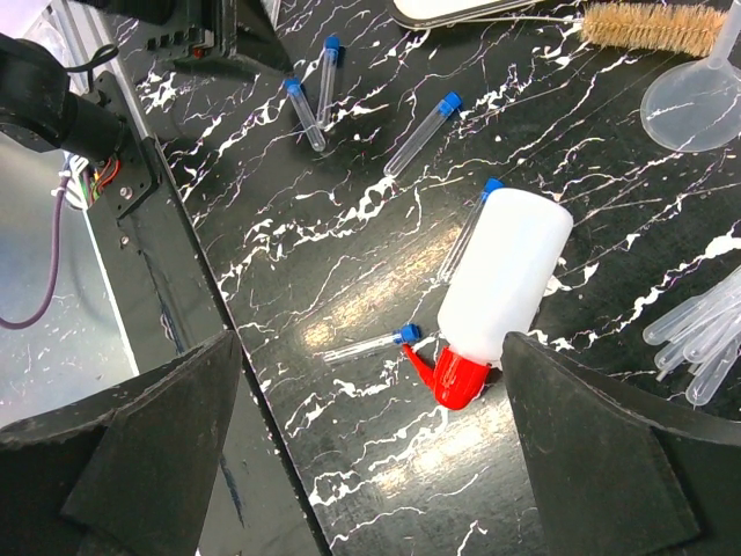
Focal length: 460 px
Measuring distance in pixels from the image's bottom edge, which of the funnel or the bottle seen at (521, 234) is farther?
the funnel
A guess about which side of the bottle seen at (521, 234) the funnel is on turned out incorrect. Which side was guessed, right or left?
left
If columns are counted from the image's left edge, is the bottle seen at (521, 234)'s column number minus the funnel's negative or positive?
negative
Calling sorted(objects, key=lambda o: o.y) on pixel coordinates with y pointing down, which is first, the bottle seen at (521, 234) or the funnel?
the funnel
